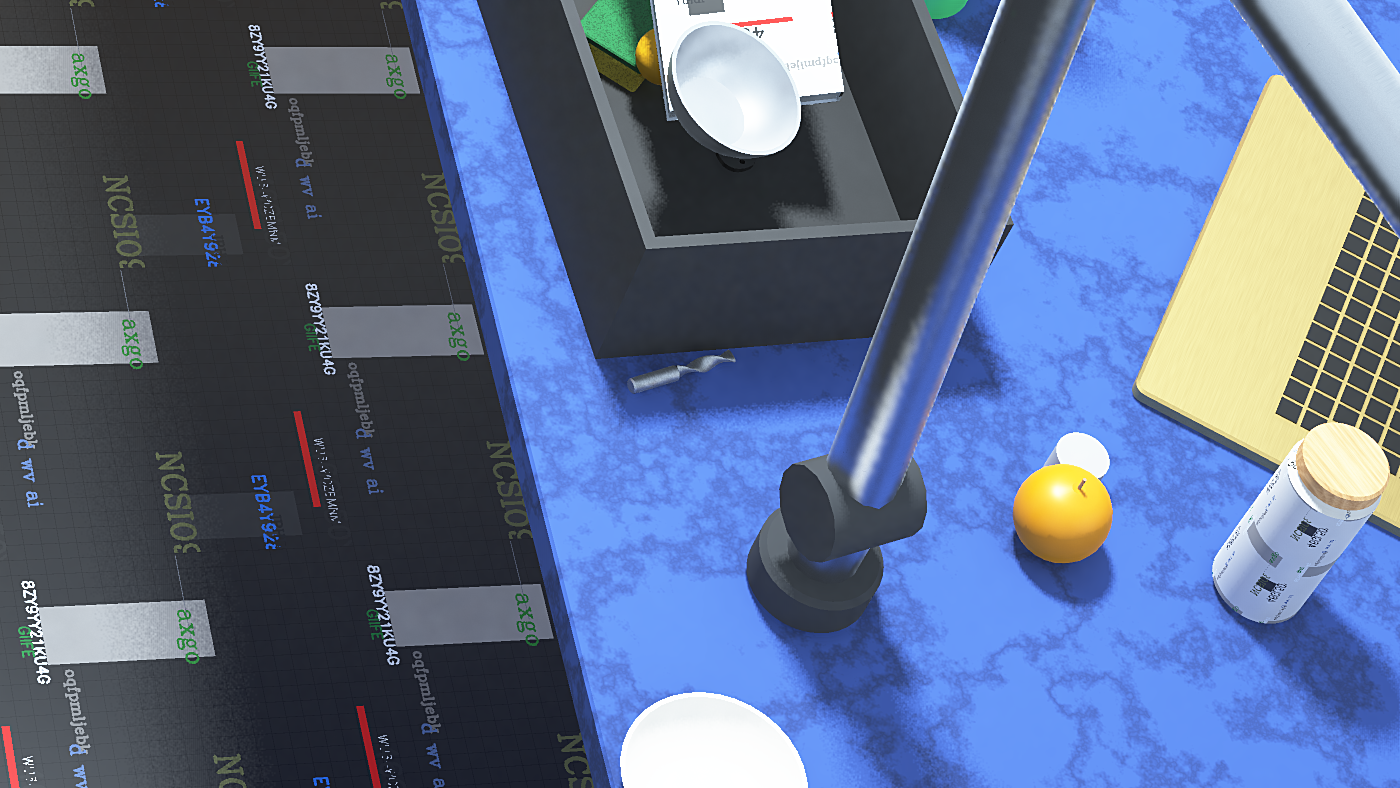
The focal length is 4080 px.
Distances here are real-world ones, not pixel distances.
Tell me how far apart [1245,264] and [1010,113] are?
636mm

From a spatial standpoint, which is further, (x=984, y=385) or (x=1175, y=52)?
(x=1175, y=52)

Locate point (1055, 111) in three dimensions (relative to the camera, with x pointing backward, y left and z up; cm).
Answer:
(-289.6, -25.2, 20.0)

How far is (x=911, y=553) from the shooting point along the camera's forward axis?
263.1cm

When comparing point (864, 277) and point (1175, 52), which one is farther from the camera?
point (1175, 52)

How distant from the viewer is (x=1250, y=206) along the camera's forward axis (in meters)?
2.88

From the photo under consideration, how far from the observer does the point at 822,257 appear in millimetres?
2623

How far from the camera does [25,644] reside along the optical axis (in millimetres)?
3449

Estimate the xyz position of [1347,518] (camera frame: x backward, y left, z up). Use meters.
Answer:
(-2.579, -0.409, -0.079)

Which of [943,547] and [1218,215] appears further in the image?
[1218,215]

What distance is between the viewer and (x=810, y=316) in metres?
2.68

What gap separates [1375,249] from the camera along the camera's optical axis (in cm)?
289.1

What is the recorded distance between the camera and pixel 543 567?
256.8 cm

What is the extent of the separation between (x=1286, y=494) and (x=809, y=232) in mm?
345

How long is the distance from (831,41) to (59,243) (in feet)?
3.91

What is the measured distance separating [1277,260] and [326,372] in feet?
3.70

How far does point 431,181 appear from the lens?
12.693 feet
